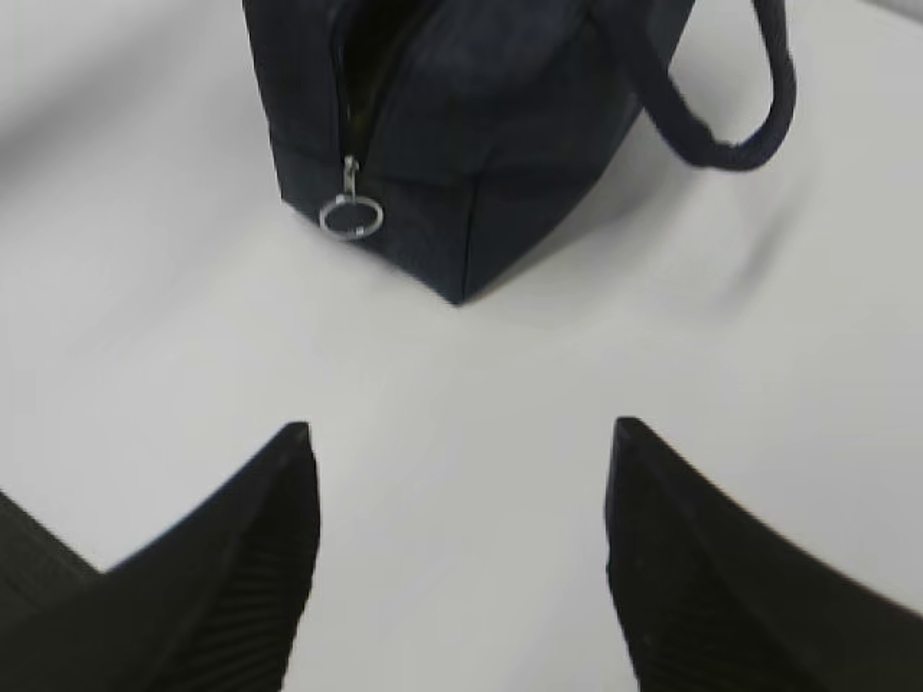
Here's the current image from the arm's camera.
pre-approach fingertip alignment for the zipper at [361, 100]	Left 0.035 m, up 0.036 m
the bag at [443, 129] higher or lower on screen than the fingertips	Higher
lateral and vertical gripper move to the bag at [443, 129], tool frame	Left 0.002 m, up 0.027 m
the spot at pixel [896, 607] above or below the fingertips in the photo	Below
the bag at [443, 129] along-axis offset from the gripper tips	0.182 m
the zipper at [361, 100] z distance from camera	0.286 m
